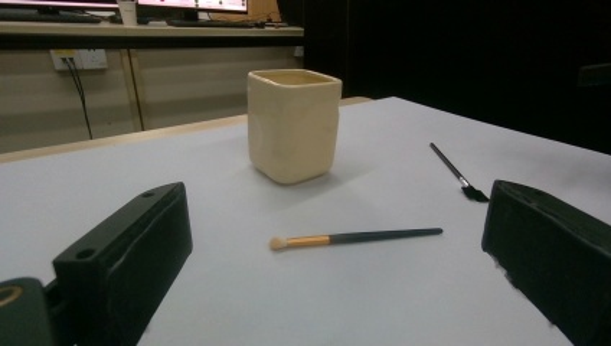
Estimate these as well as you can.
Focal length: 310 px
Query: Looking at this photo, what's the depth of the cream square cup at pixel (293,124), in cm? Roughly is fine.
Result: 30
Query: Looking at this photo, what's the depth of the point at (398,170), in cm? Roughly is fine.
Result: 40
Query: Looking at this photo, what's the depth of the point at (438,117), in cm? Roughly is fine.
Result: 63
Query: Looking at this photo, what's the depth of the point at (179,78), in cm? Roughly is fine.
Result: 146
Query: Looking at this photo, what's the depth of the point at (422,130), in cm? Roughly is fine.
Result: 55
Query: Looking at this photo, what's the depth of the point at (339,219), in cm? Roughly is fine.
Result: 30
